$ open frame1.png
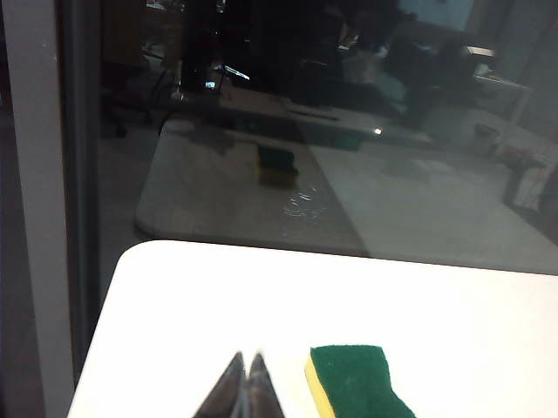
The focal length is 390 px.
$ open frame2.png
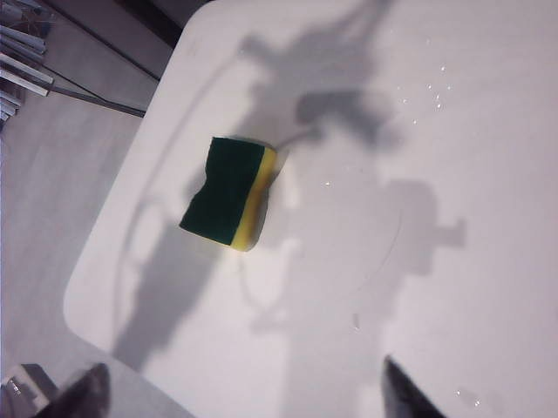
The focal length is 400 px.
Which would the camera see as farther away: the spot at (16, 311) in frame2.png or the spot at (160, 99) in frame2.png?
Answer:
spot at (16, 311) in frame2.png
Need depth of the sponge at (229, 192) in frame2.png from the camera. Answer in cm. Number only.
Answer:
38.8
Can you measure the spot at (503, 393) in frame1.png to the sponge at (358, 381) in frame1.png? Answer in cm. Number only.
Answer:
14.9
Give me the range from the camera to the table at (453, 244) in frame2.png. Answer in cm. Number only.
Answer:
29.0
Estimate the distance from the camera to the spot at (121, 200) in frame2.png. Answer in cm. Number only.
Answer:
52.3
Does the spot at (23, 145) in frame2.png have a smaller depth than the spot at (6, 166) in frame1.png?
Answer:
no
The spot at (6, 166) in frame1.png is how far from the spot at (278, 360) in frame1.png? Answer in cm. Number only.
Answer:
30.1
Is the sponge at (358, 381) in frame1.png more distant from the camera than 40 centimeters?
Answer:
no
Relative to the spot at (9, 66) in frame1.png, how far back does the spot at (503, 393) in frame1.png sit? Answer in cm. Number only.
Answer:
5.1
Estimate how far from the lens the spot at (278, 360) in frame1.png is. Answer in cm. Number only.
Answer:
34.8
